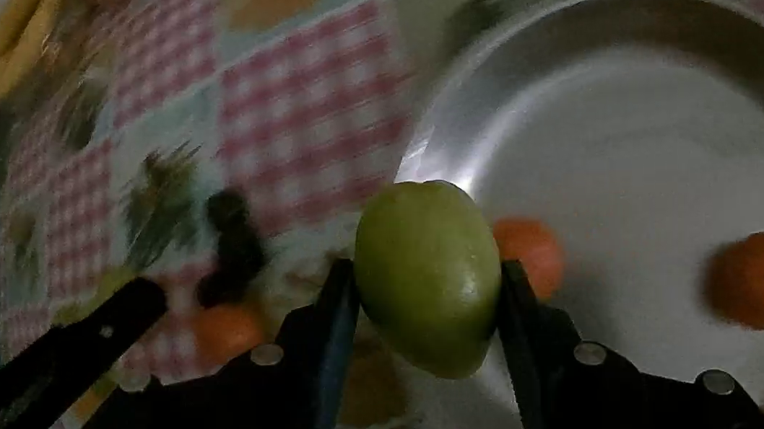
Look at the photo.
Q1. Which would survive longer if the image were gradually cropped from the right: the green mango-like fruit located at (428, 287) or the small orange fruit located at (229, 330)?
A1. the small orange fruit

Q2. Suppose a cable pulls the small orange fruit located at (229, 330) and the green mango-like fruit located at (428, 287) toward the lens at the same speed. Does the small orange fruit located at (229, 330) arrive first?
A2. no

Q3. Turn this photo 90° to the right: does the small orange fruit located at (229, 330) end up below or above the green mango-like fruit located at (428, 287)?
A3. above

